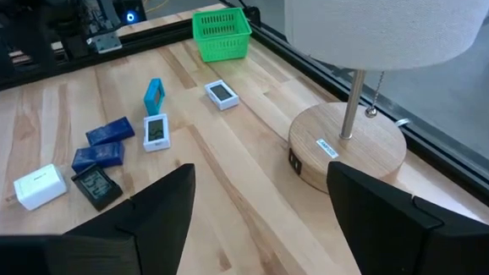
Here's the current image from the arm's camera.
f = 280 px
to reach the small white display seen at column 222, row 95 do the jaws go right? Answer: Nope.
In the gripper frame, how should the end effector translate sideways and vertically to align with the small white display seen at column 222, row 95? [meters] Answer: The alignment correction needed for the small white display seen at column 222, row 95 in gripper coordinates is 0.044 m left and 0.049 m down.
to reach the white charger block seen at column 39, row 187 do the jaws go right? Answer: Nope.
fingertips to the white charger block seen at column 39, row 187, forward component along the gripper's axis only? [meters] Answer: Looking down the gripper's axis, the fingertips are behind the white charger block seen at column 39, row 187 by 0.182 m.
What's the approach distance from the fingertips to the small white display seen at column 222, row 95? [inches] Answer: In the pointing direction, the distance still to close between the jaws and the small white display seen at column 222, row 95 is 13.9 in.
